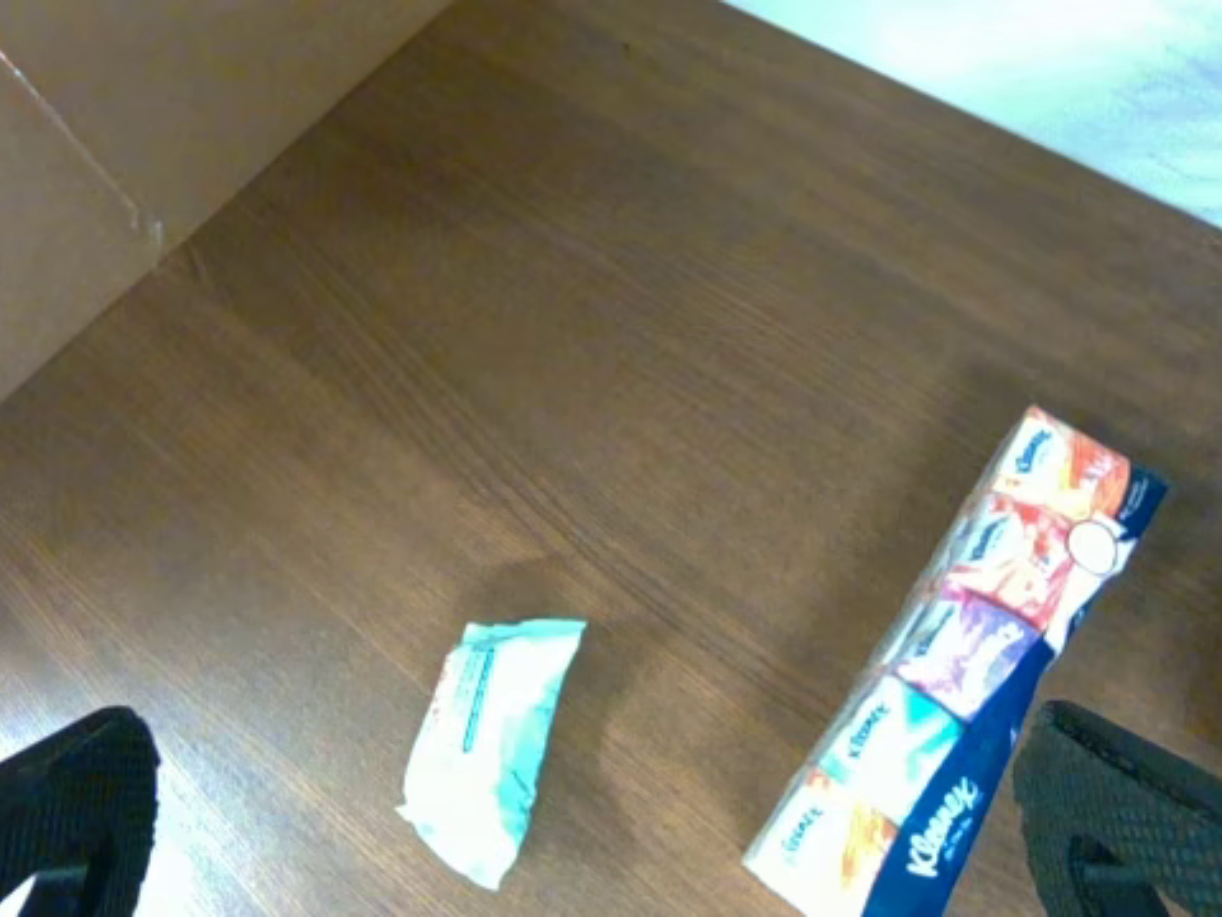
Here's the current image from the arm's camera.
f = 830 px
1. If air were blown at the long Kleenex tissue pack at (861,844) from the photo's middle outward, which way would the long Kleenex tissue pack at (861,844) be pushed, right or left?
Right
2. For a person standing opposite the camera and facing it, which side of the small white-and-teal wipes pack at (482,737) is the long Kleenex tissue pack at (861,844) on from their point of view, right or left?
Left
